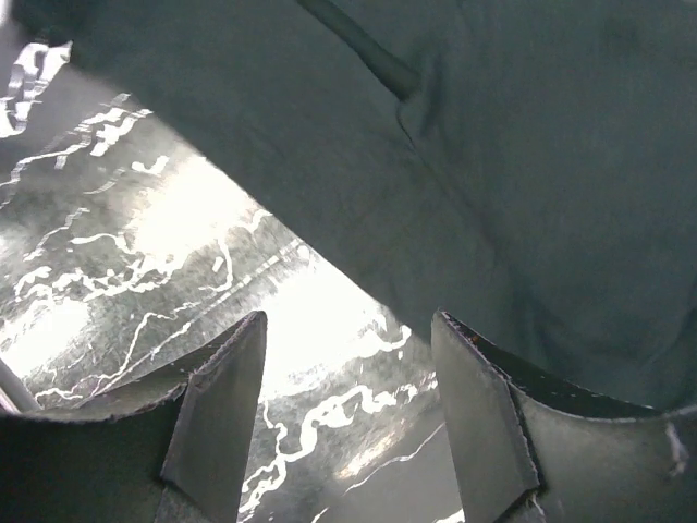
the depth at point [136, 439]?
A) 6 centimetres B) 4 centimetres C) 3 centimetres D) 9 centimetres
A)
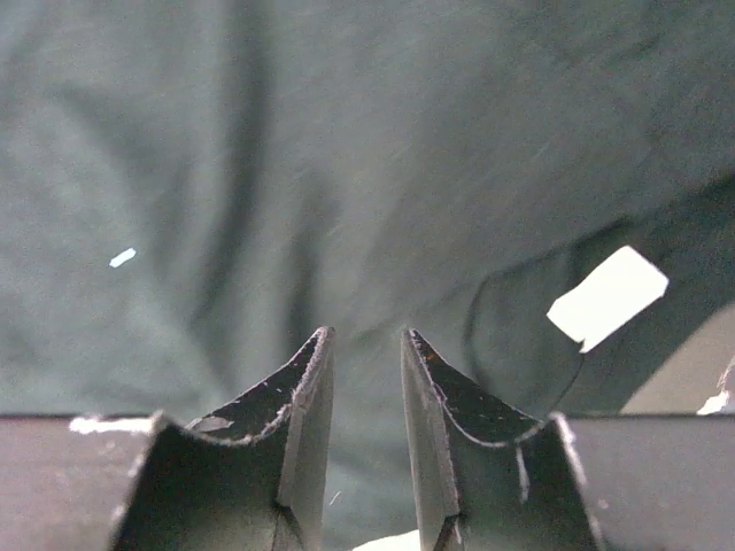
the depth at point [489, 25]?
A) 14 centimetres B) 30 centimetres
A)
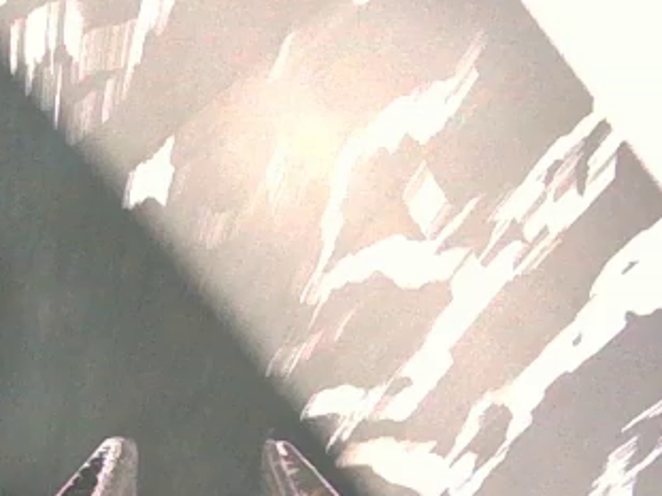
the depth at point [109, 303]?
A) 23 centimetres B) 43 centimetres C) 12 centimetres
A)
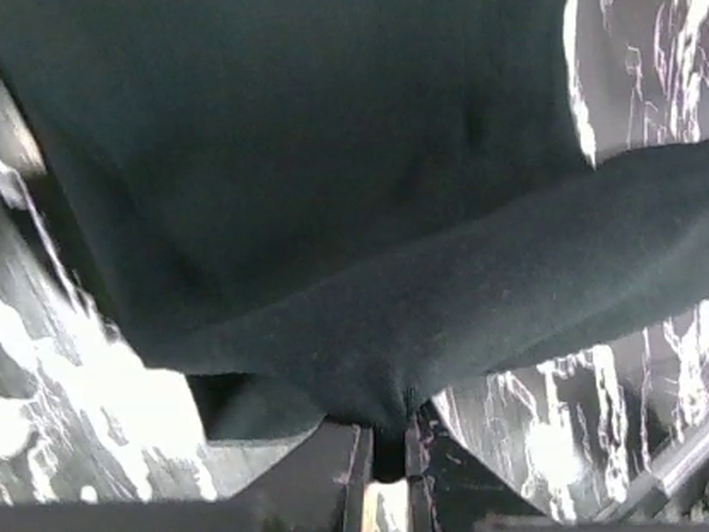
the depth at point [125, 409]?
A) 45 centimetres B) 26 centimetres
B)
